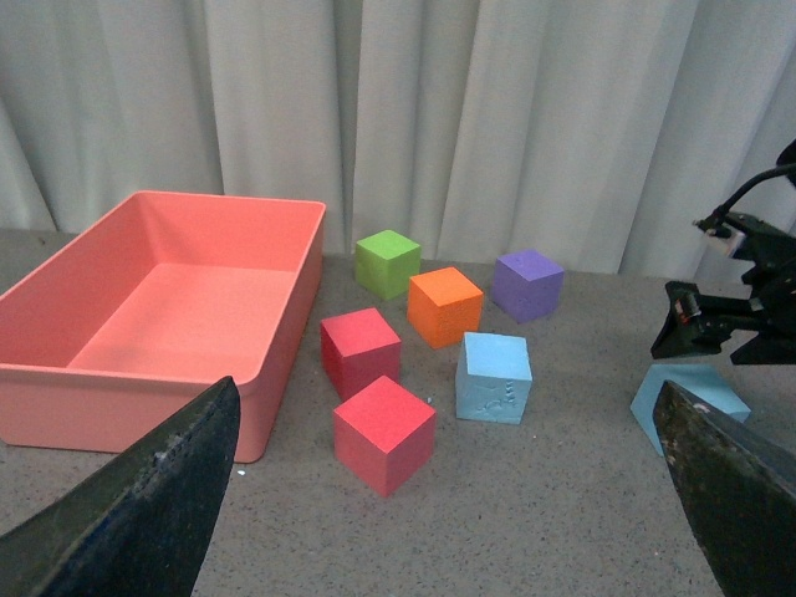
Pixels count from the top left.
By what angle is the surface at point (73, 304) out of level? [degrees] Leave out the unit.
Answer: 88
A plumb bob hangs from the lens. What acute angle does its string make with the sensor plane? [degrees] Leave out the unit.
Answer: 33
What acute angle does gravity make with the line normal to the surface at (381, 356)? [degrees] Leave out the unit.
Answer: 88
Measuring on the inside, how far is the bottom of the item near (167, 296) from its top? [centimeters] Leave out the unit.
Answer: 9.9
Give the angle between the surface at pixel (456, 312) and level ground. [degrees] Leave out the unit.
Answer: 89
